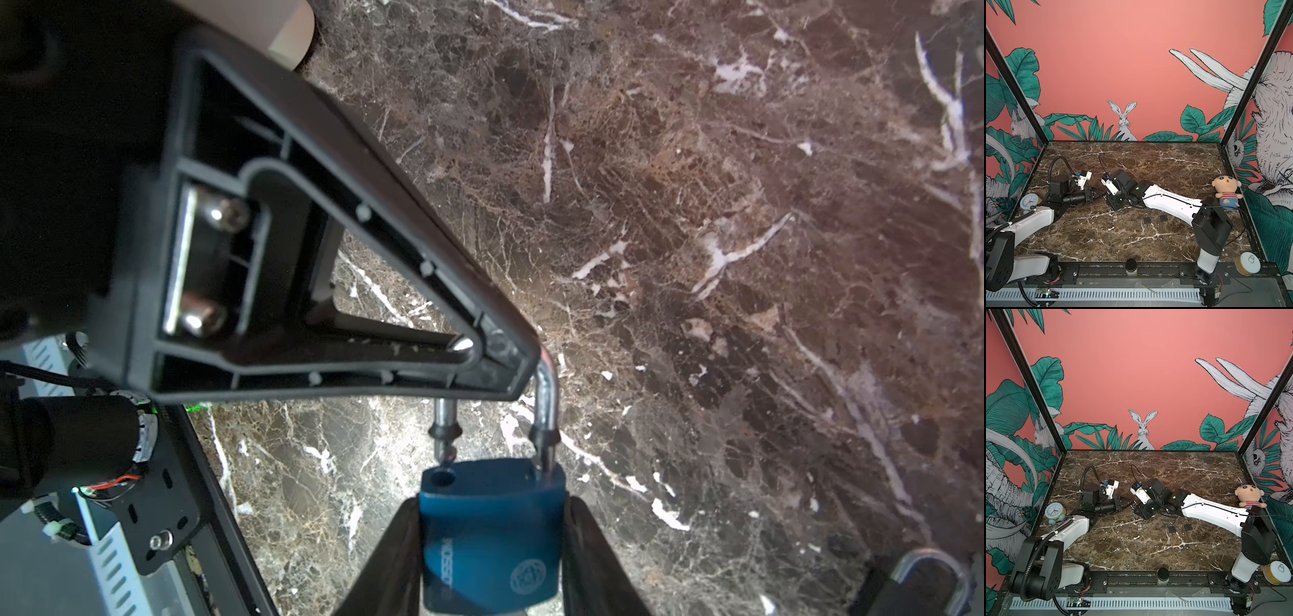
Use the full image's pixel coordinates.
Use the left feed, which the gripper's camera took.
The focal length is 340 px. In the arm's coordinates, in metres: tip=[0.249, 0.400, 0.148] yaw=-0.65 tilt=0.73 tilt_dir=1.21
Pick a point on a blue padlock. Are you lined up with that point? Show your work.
Blue padlock: at (491, 533)
Spot straight below the gripper: (485, 517)
Gap right in the picture: about 0.005 m
Gap up in the picture: about 0.000 m
Picture right, in the arm's axes = (cos(yaw), sin(yaw)) = (cos(-0.65), sin(-0.65)) = (0.796, -0.605)
Picture up, in the arm's axes = (-sin(yaw), cos(yaw)) = (0.605, 0.796)
Move = gap right * picture right + gap up * picture up = 0.005 * (0.796, -0.605) + 0.000 * (0.605, 0.796) = (0.004, -0.003) m
Target = tip + move = (0.249, 0.400) + (0.004, -0.003) = (0.253, 0.397) m
Distance to move = sqrt(0.004^2 + (-0.003)^2) = 0.005 m
Lined up (within 0.02 m)? 0.005 < 0.02, so yes
